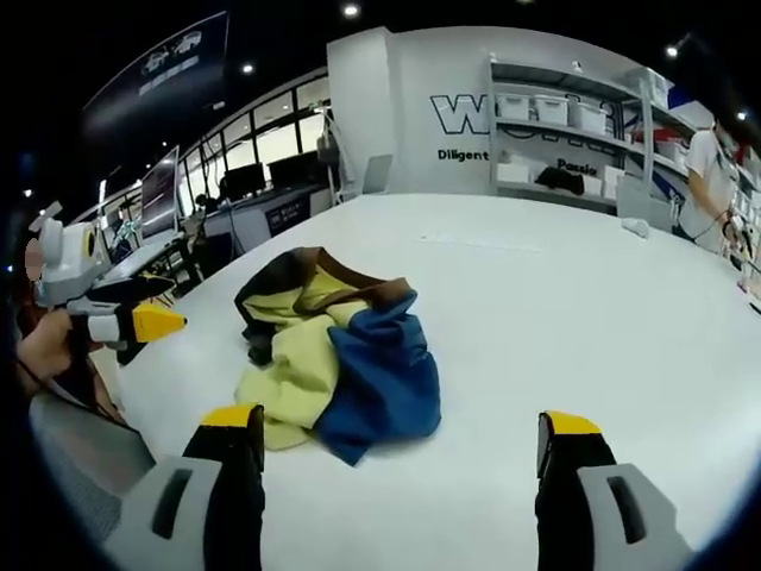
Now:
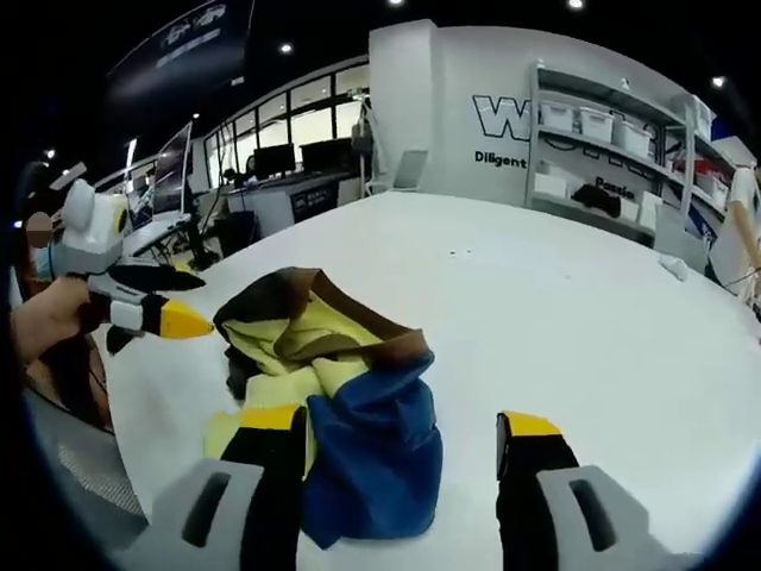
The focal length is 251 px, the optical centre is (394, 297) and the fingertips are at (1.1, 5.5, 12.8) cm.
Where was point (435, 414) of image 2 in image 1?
[425, 339]
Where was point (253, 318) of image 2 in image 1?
[272, 291]
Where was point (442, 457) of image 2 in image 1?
[438, 377]
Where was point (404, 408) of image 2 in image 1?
[402, 324]
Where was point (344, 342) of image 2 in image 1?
[348, 291]
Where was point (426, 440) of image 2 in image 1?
[421, 358]
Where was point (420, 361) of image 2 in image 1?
[406, 296]
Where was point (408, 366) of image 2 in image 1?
[398, 300]
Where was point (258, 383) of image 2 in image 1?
[282, 336]
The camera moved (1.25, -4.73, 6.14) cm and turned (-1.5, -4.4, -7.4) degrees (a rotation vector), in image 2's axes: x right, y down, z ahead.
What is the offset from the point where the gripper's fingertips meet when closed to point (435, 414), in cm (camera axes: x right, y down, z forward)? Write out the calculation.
Same point in image 1: (425, 339)
Lens distortion: too large to triangulate
Depth ≈ 16.4 cm
Right of the camera ≈ 2.9 cm
Down from the camera ≈ 8.3 cm
From the fingertips = (right, down, depth) - fingertips = (2.9, 8.3, 16.4) - (1.1, 5.5, 12.8) = (1.8, 2.8, 3.6) cm
Between the fingers? no
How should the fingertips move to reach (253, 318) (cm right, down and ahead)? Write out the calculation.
Same point in image 1: (272, 291)
Lens distortion: too large to triangulate
Depth ≈ 19.6 cm
Right of the camera ≈ -12.4 cm
Down from the camera ≈ 1.8 cm
From the fingertips = (right, down, depth) - fingertips = (-12.4, 1.8, 19.6) - (1.1, 5.5, 12.8) = (-13.5, -3.7, 6.8) cm
Between the fingers? no
